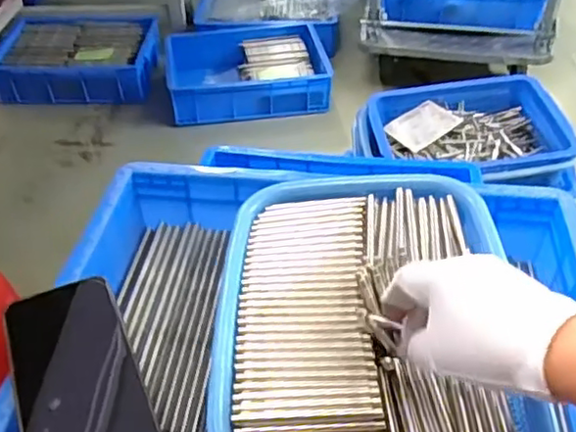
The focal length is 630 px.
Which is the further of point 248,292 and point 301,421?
point 248,292

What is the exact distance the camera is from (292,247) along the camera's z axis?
0.517 metres

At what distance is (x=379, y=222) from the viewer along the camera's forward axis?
0.525 m

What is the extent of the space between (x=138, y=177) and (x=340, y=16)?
4.479ft

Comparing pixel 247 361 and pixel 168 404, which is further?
pixel 168 404

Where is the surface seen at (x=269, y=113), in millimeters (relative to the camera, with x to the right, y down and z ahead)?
(-45, -253, 1555)

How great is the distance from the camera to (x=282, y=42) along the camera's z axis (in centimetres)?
165.4

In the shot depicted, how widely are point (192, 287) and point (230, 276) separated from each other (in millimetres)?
80

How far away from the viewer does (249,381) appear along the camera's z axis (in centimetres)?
41.5

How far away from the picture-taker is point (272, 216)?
1.793ft

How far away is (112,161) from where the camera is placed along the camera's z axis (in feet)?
4.691

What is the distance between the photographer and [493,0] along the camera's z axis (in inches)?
59.05

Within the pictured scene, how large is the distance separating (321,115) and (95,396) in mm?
1237

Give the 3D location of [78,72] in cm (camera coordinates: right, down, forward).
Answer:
(-52.5, -36.2, 158.3)

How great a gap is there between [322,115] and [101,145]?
54.1cm

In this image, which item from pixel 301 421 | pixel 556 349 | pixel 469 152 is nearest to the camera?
pixel 556 349

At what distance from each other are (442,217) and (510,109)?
2.235ft

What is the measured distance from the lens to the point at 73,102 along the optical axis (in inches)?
64.73

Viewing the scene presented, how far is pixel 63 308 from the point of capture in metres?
0.447

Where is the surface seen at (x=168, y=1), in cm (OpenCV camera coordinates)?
(-33.1, -59.2, 173.8)

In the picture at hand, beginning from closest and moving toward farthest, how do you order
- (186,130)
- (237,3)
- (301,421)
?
(301,421), (186,130), (237,3)

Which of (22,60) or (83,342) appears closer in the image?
(83,342)

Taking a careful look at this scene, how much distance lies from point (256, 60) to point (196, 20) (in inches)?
11.36
